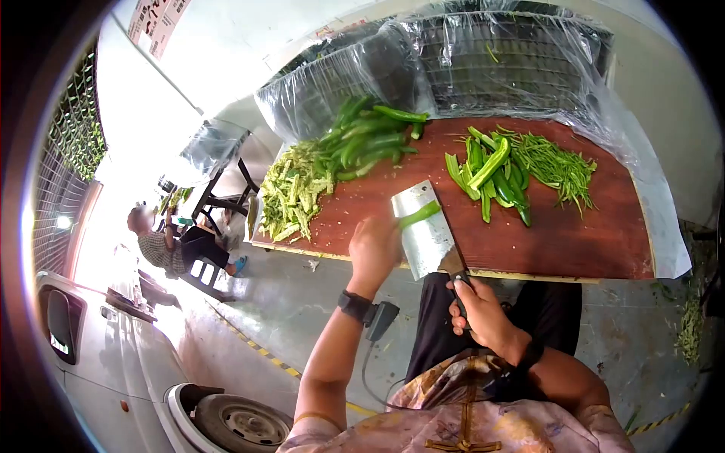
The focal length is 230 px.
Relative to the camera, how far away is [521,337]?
0.826 feet

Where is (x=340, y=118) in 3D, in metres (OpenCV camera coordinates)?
(-0.114, -0.322, 0.547)

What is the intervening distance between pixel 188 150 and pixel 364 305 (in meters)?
1.451

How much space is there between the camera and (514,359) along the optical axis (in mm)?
250

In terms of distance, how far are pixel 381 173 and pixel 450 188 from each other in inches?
6.63

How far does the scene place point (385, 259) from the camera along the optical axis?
14.61 inches

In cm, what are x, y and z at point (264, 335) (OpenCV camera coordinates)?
(-79.5, 64.1, 131.7)

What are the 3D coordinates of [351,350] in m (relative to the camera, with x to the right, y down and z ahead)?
(-0.049, 0.171, 0.329)

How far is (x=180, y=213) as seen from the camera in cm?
120.1

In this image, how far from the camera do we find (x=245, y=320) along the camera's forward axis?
4.639ft

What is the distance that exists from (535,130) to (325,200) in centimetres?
53.6

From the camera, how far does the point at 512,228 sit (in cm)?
35.5

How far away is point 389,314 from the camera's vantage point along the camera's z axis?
14.46 inches

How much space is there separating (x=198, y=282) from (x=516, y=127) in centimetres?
242.1

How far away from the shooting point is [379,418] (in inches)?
9.57

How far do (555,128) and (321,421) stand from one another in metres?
0.717

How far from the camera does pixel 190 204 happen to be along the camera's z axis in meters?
1.157
